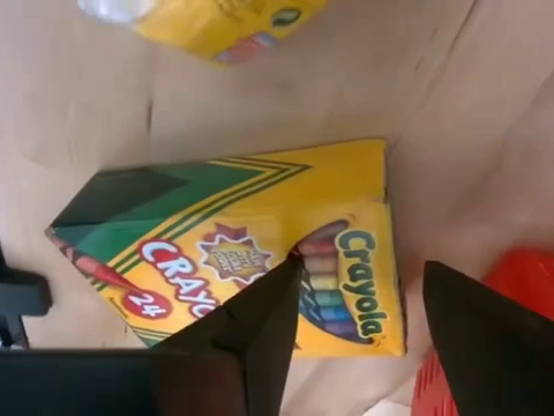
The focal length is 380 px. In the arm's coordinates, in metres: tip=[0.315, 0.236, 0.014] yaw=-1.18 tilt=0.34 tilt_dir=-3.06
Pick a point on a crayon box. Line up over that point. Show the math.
Crayon box: pixel (170, 231)
Going straight down, the gripper lands at: (370, 274)
Offset right in the picture ≈ -0.054 m
Offset up in the picture ≈ 0.017 m
Picture right, in the arm's axes = (cos(yaw), sin(yaw)) = (cos(-1.18), sin(-1.18)) = (0.381, -0.925)
Picture up, in the arm's axes = (-sin(yaw), cos(yaw)) = (0.925, 0.381)
Move = offset right * picture right + offset up * picture up = -0.054 * (0.381, -0.925) + 0.017 * (0.925, 0.381) = (-0.005, 0.056) m
Target = tip + move = (0.315, 0.236) + (-0.005, 0.056) = (0.310, 0.292) m
Distance to move = sqrt((-0.005)^2 + 0.056^2) = 0.056 m
Lined up before the move (within 0.02 m)? 0.056 >= 0.02, so no
